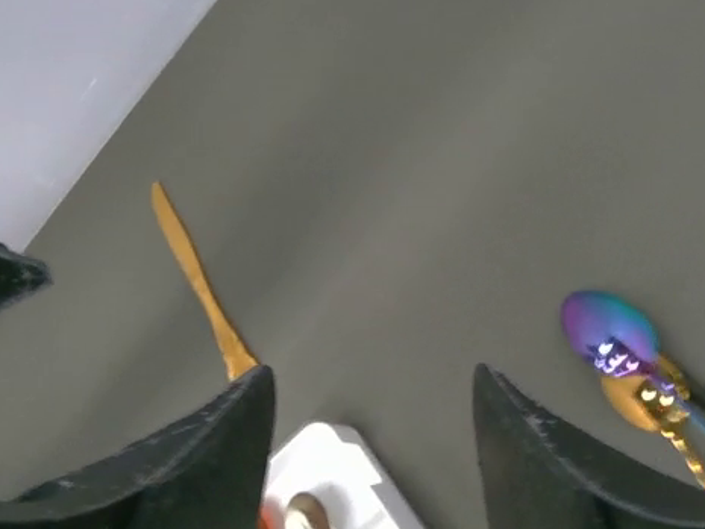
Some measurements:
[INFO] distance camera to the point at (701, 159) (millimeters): 357
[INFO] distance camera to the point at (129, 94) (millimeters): 676
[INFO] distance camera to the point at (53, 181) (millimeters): 686
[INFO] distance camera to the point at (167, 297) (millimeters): 518
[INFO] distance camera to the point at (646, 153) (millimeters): 373
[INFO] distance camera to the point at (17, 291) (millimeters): 295
